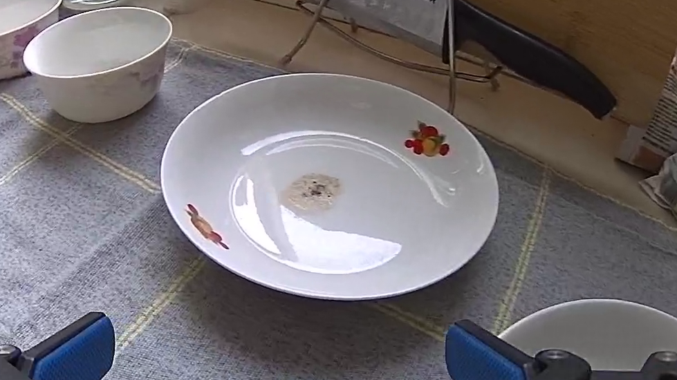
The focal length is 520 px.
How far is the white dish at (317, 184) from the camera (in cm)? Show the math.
Actual size ≈ 18.0 cm
Edges: (162, 165), (497, 207)
Size in the image = √((497 - 162)² + (207 - 165)²) = 338 px
Distance from the camera = focal length · actual size / size in the image = 520 · 18.0 / 338 = 27.7 cm
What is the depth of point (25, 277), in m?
0.252
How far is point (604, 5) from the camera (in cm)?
27.5
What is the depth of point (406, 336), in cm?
23.4
